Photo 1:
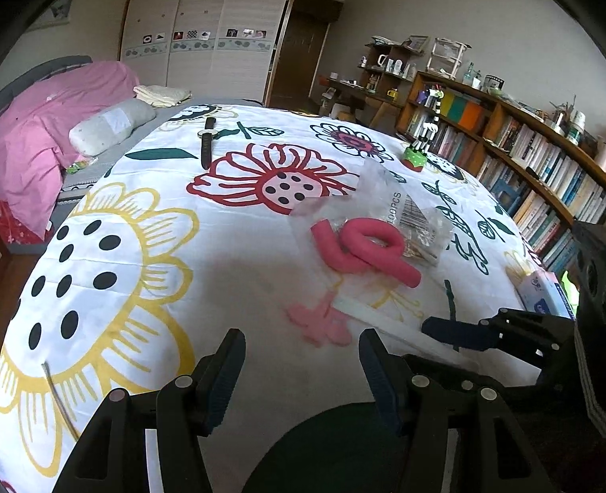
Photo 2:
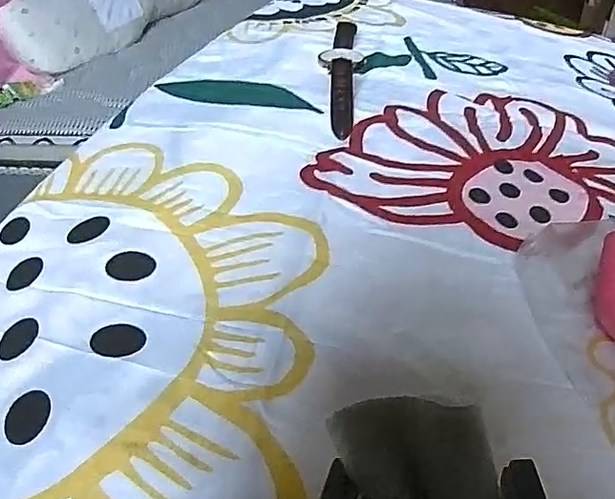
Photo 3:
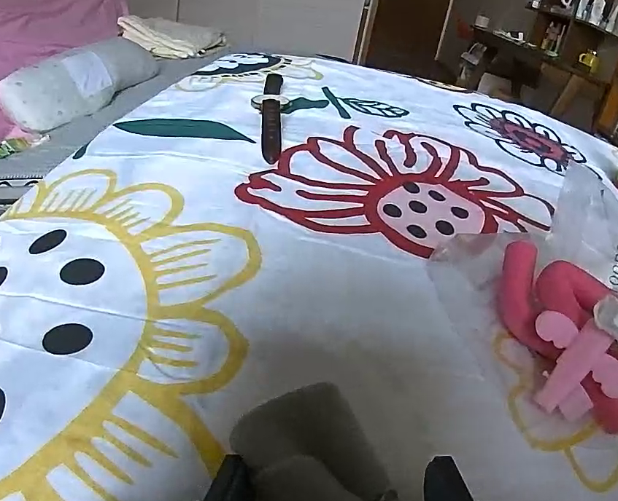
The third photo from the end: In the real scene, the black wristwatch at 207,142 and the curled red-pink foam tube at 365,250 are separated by 22.9 cm, point to point.
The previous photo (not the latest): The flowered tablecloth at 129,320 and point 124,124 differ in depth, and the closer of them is the flowered tablecloth at 129,320.
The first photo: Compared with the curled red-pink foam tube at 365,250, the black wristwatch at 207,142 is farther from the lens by 9.7 cm.
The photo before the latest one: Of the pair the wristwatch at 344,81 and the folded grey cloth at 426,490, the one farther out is the wristwatch.
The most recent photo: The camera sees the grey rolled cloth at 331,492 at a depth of 10.1 cm.
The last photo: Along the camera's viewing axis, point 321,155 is 28.5 cm out.
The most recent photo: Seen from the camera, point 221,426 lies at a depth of 12.9 cm.
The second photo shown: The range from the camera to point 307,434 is 16.8 cm.
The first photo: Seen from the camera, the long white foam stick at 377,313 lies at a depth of 16.4 cm.
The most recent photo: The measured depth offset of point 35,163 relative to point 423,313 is 80.1 cm.
